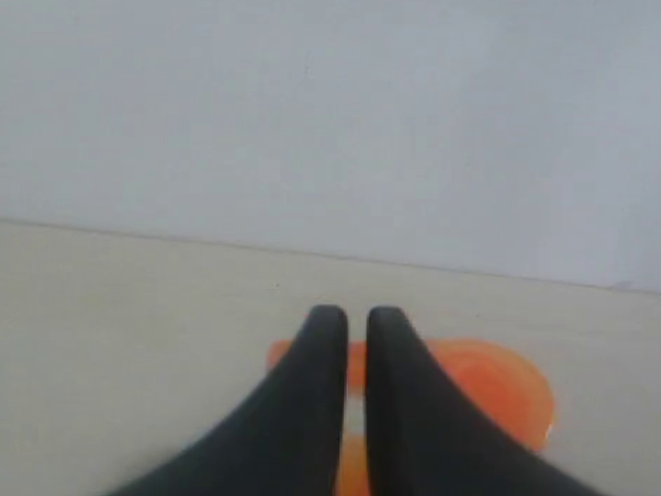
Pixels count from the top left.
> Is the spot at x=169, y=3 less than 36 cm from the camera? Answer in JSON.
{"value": false}
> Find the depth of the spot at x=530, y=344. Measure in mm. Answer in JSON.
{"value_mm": 584}
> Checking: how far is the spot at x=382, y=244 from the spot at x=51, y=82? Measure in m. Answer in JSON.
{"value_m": 0.294}
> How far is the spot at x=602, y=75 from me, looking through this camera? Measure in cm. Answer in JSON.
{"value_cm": 49.0}
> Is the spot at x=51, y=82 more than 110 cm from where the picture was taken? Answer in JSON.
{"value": false}
